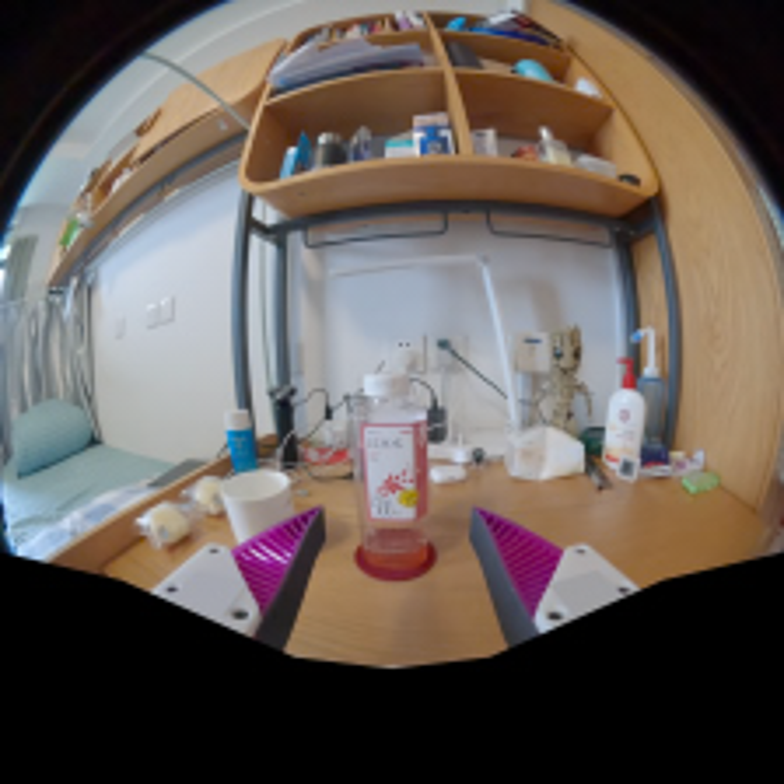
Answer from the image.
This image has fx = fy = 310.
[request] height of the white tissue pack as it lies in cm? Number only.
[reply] 7.0
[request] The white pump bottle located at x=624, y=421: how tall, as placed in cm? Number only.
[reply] 13.8
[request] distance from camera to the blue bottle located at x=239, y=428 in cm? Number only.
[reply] 44.6
